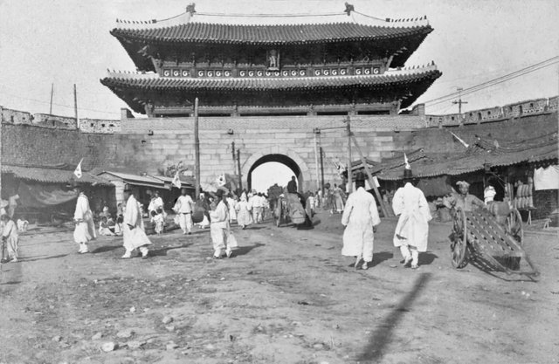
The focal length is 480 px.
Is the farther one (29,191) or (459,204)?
(29,191)

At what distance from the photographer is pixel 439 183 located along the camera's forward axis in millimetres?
17359

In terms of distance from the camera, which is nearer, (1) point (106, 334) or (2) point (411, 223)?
(1) point (106, 334)

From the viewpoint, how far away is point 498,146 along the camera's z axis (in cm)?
1742

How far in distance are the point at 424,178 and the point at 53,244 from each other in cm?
1265

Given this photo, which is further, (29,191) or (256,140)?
(256,140)

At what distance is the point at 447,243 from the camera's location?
10.9 m

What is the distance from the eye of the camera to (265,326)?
14.3 feet

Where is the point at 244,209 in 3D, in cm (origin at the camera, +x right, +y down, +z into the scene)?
(-119, 94, 1672)

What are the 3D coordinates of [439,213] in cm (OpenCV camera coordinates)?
(539, 106, 1625)

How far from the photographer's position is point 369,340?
3.94 metres

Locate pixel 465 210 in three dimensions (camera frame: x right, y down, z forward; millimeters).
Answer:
(2773, 429, 7188)

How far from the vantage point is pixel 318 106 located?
1064 inches

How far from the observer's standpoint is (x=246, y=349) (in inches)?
149

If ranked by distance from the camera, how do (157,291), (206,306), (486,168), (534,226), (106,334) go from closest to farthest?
1. (106,334)
2. (206,306)
3. (157,291)
4. (534,226)
5. (486,168)

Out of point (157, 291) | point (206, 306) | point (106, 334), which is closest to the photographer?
point (106, 334)

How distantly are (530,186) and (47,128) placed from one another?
2128 cm

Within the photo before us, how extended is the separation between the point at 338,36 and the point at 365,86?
361 cm

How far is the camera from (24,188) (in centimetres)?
1759

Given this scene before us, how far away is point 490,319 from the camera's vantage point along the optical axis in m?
4.61

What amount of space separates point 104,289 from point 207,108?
21.0m

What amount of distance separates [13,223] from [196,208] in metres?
10.1

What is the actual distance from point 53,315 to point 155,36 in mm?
23238
